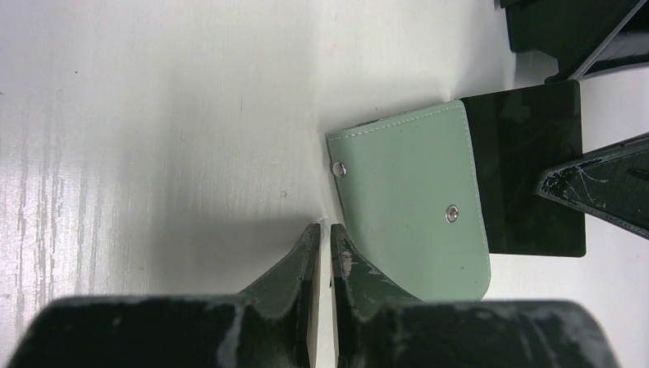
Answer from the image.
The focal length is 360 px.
What's the distance between point (423, 227) and point (295, 264), in cm?
Answer:
Around 9.0 cm.
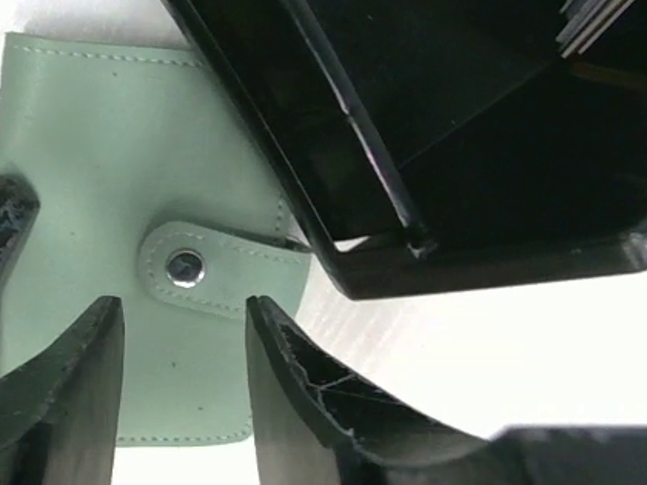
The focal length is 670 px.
What's the distance between point (609, 231) and point (576, 199), in cm?
Answer:
Around 1.4 cm.
